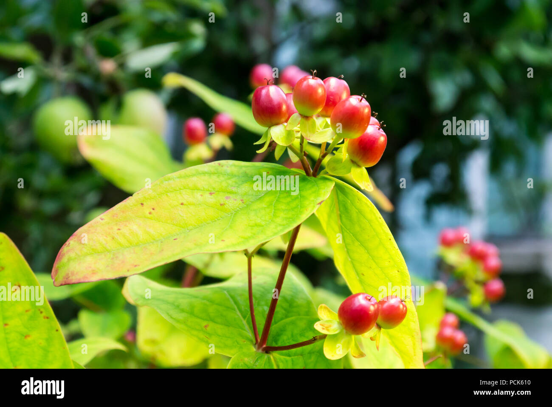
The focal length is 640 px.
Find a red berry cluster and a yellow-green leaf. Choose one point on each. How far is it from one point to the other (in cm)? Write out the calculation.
Red berry cluster: at (319, 105), depth ≈ 19.1 cm
Yellow-green leaf: at (371, 260), depth ≈ 19.6 cm
Gap across the image ≈ 4.9 cm
Depth gap = 19.6 - 19.1 = 0.5 cm
Total distance = √(gap across the image² + depth gap²) = √(4.9² + 0.5²) = 4.9 cm
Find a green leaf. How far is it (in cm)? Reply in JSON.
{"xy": [189, 221], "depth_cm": 18.1}
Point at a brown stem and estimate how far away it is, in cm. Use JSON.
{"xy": [279, 287], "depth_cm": 19.9}
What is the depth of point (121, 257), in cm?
17.3
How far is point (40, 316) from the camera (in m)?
0.188
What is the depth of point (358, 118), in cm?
18.4
